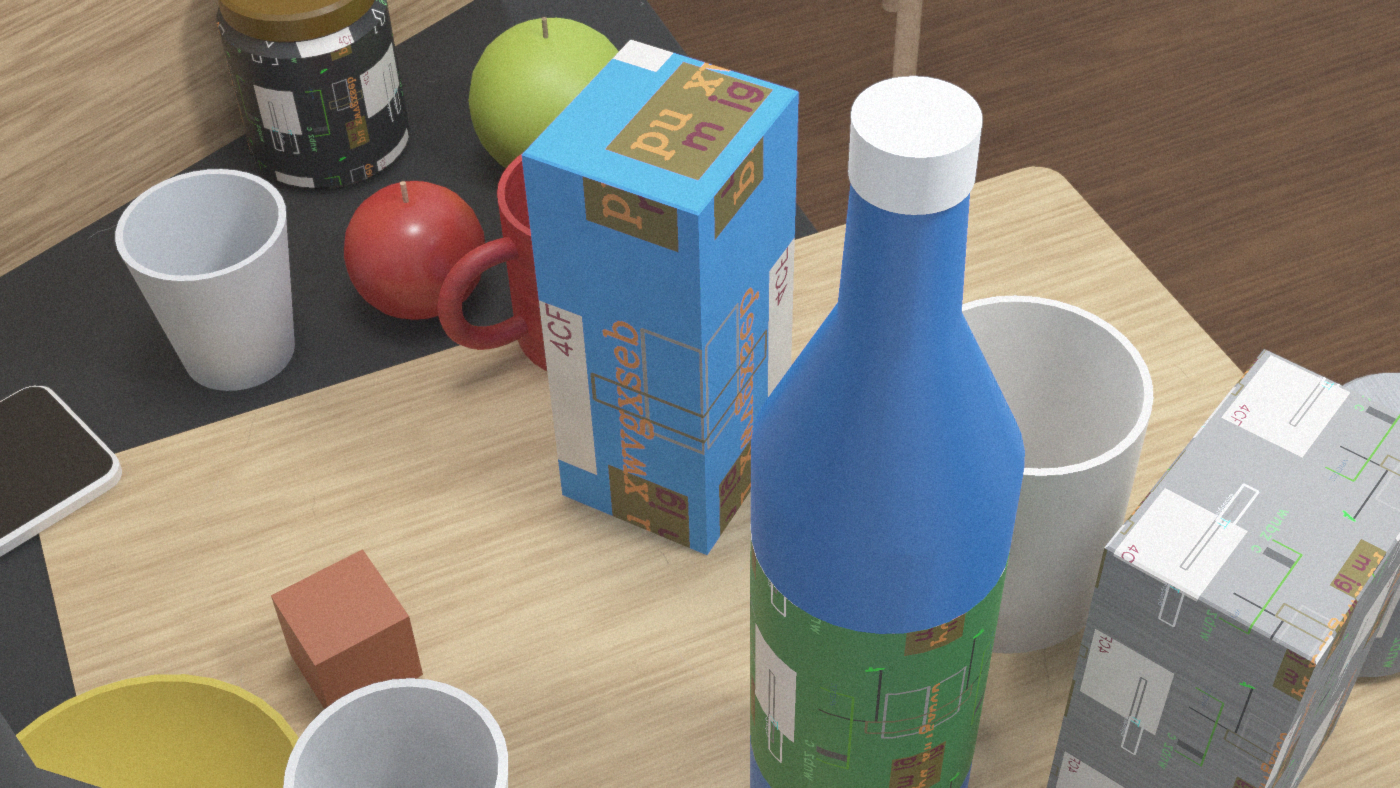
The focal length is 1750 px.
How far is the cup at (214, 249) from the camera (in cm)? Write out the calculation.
Real span ~ 9.3 cm
Edges: (173, 177), (282, 368)
Apparent span = sqrt((282 - 173)**2 + (368 - 177)**2) = 220 px
Depth = focal length * real span / apparent span = 1750 * 9.3 / 220 = 74.0 cm
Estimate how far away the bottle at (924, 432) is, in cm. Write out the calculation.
Real span ~ 7.3 cm
Edges: (752, 432), (1020, 432)
Apparent span = 1020 - 752 = 268 px
Depth = focal length * real span / apparent span = 1750 * 7.3 / 268 = 47.7 cm
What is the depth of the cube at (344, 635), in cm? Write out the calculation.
Real span ~ 4.3 cm
Edges: (295, 660), (402, 607)
Apparent span = sqrt((402 - 295)**2 + (660 - 607)**2) = 119 px
Depth = focal length * real span / apparent span = 1750 * 4.3 / 119 = 63.2 cm
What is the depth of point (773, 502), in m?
0.474
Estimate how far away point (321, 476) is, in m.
0.729
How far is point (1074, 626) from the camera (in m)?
0.663
